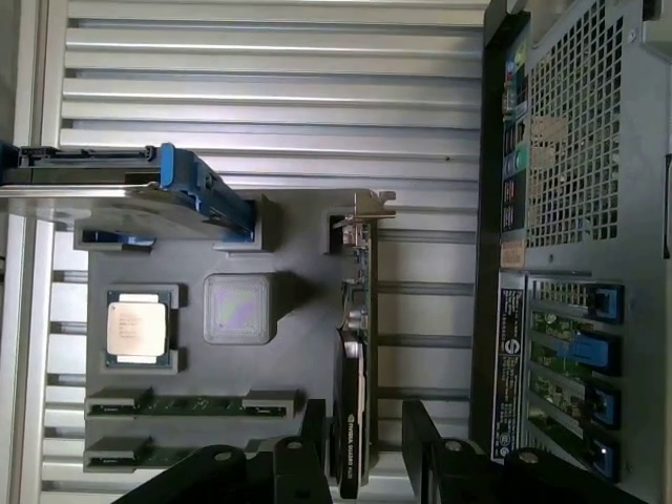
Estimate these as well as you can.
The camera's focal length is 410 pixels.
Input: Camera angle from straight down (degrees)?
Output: Roughly 3°
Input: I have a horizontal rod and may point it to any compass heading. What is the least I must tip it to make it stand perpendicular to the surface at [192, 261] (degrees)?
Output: Roughly 89°
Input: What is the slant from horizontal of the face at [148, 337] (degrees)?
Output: Roughly 1°
